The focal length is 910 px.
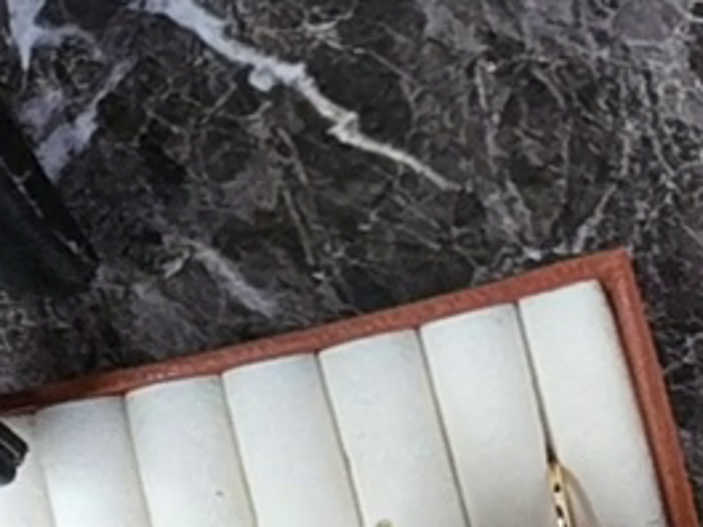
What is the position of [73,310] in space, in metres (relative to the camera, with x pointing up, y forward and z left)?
(-0.009, 0.155, 0.048)

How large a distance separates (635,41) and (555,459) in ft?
0.242

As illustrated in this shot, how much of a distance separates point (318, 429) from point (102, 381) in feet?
0.104

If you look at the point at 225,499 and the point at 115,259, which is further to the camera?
the point at 115,259

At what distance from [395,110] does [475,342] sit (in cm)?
4.7

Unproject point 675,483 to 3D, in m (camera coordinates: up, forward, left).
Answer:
(-0.031, 0.117, -0.043)

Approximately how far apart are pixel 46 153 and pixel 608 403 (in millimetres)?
106

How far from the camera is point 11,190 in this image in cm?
11.4

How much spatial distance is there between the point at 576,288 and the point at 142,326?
7.3 centimetres

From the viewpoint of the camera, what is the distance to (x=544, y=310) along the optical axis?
0.125m

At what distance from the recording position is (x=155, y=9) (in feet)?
0.528

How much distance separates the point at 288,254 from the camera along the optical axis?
0.497ft

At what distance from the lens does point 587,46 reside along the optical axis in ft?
0.492

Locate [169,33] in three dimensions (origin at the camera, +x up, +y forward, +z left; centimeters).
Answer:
(4.1, 16.0, 3.3)

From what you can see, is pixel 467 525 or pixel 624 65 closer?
pixel 467 525

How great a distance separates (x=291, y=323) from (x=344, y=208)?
0.068 ft

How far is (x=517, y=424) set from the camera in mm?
123

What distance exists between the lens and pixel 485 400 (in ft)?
0.407

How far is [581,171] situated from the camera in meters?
0.147

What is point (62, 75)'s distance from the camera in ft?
0.530
